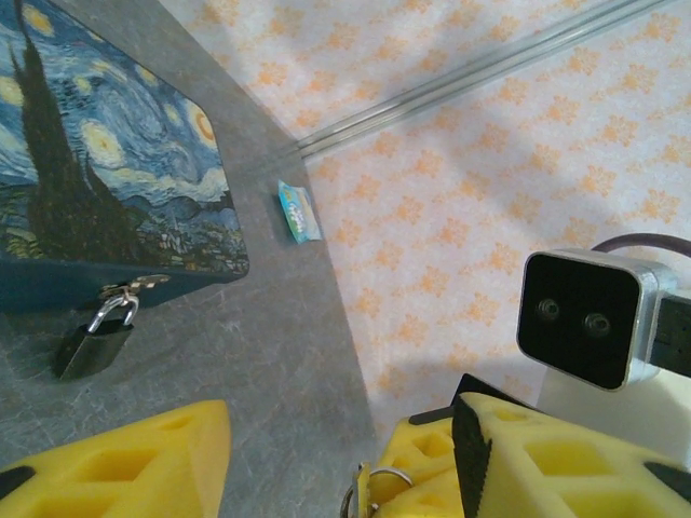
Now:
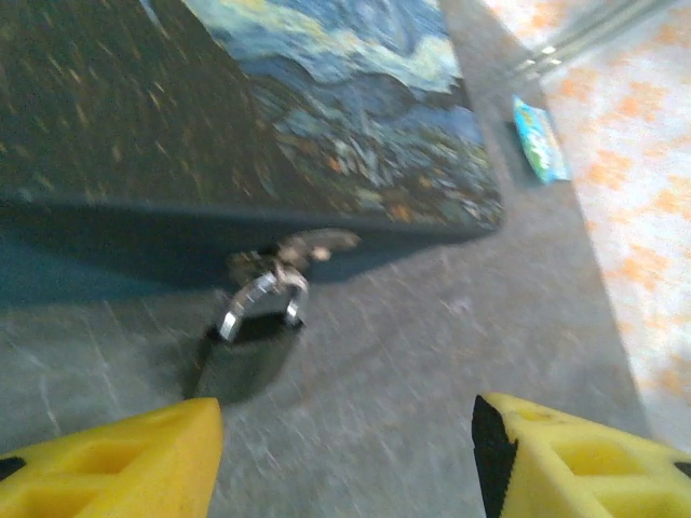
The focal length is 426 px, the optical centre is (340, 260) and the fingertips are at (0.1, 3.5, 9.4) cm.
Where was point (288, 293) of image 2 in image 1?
[128, 306]
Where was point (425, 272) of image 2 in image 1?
[207, 302]
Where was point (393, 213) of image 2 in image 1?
[188, 266]
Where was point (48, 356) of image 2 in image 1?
out of view
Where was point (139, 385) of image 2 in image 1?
[25, 365]
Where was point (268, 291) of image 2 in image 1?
[117, 306]
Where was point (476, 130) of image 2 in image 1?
[235, 220]
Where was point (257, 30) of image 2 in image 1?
[127, 184]
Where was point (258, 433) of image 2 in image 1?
[98, 397]
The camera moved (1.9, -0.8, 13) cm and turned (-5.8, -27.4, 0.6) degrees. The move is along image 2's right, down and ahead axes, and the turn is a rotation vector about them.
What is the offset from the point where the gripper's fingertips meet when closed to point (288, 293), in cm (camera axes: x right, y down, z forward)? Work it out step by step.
Match in image 1: (128, 306)
Lens distortion: small
Corrected for the turn = (128, 306) rotated by (5.8, 27.4, -0.6) degrees = (348, 260)
Shift in x = 348 − 288 = 60 px
Pixels from centre = 348 − 340 = 8 px
Depth = (focal length × move right − pixels from centre × move ahead) / shift = (426 × 1.9 − 8 × 13) / 60 = (809.4 − 104) / 60 = 705.4 / 60 = 11.8 cm
Right of the camera = (x − centre x) × depth / focal length = (288 − 340) × 11.8 / 426 = -1.4 cm
Down from the camera = (y − centre y) × depth / focal length = (293 − 260) × 11.8 / 426 = 0.9 cm
Offset = (right, down, depth) − fingertips = (-1.4, 0.9, 11.8) − (0.1, 3.5, 9.4) = (-1.5, -2.6, 2.4) cm
Would closing now pinch that exact spot? no
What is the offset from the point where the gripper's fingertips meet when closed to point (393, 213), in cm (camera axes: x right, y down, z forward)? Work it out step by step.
Match in image 1: (188, 266)
Lens distortion: small, but the parallax is too slight for a reliable depth
Depth ≈ 10.3 cm
Right of the camera = (x − centre x) × depth / focal length = (393 − 340) × 10.3 / 426 = 1.3 cm
Down from the camera = (y − centre y) × depth / focal length = (213 − 260) × 10.3 / 426 = -1.1 cm
Offset = (right, down, depth) − fingertips = (1.3, -1.1, 10.3) − (0.1, 3.5, 9.4) = (1.2, -4.6, 0.9) cm
Would closing now pinch that exact spot? no
